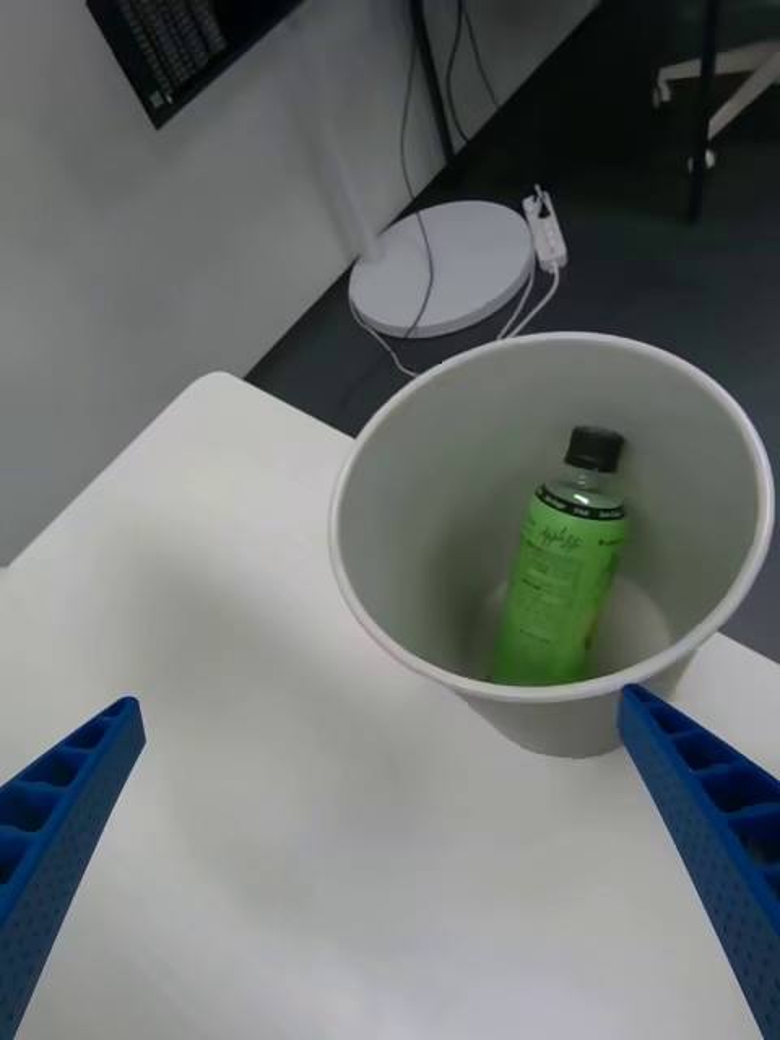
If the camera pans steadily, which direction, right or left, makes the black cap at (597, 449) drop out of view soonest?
left
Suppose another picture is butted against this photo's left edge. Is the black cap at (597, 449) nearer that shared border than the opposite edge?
no
